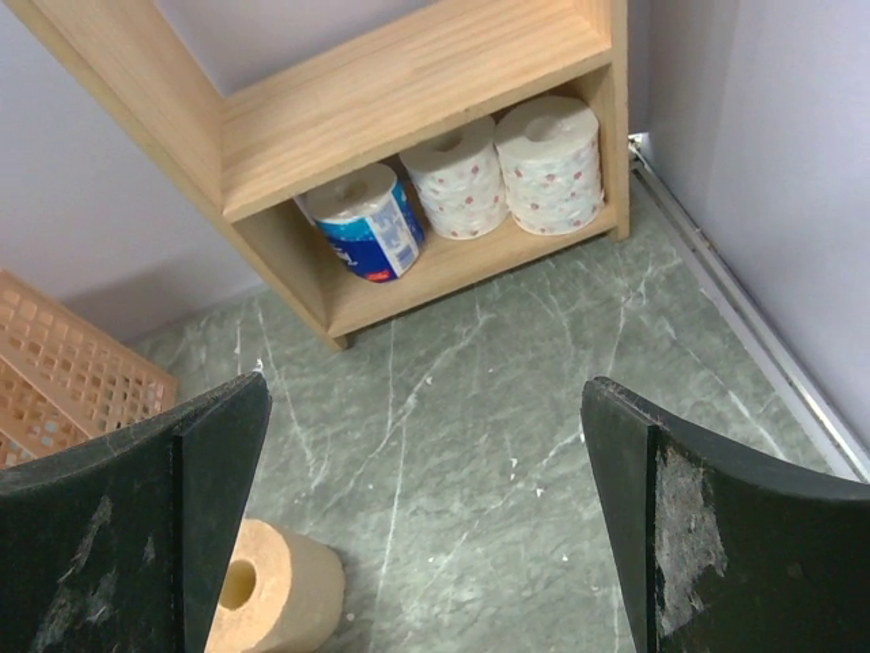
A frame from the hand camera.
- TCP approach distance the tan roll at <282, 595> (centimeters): 3
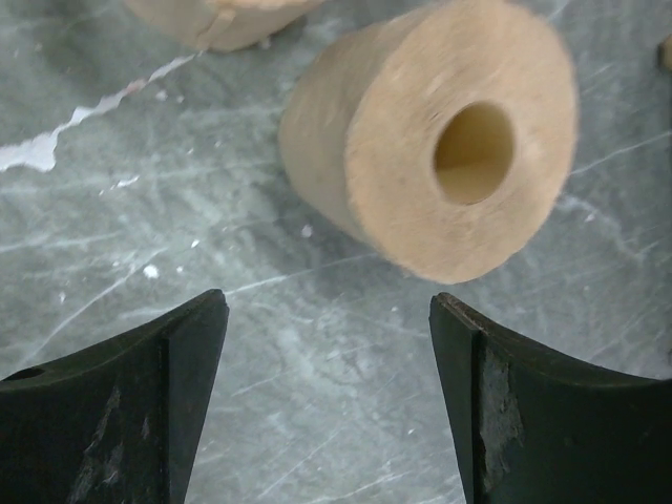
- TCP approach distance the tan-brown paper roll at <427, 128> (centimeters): 5
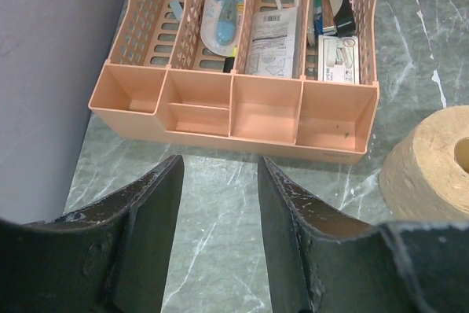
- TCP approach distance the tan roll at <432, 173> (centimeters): 7
